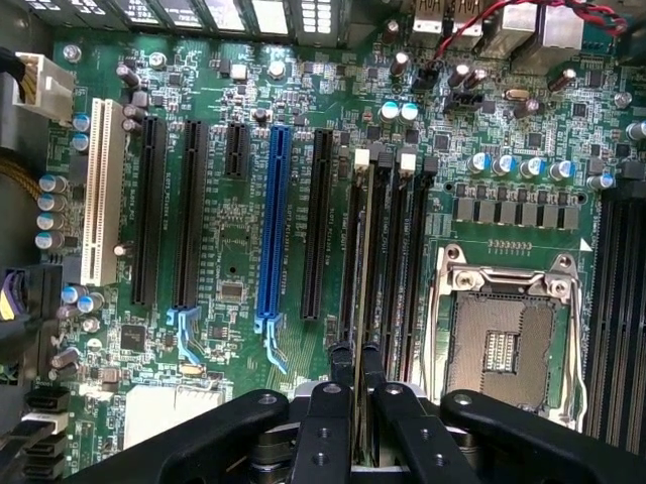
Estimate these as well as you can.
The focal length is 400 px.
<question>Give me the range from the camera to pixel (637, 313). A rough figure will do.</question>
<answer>19 centimetres</answer>
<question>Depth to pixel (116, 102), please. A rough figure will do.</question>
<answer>19 centimetres</answer>
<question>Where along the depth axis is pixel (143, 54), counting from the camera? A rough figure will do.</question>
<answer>19 centimetres</answer>
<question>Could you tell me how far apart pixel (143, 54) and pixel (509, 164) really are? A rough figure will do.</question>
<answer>18 centimetres</answer>
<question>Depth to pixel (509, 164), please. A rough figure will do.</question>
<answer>19 centimetres</answer>
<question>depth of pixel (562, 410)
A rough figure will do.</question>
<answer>20 centimetres</answer>
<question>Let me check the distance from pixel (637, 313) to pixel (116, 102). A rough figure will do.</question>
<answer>28 centimetres</answer>
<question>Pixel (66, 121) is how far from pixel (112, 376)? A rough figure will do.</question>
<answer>13 centimetres</answer>
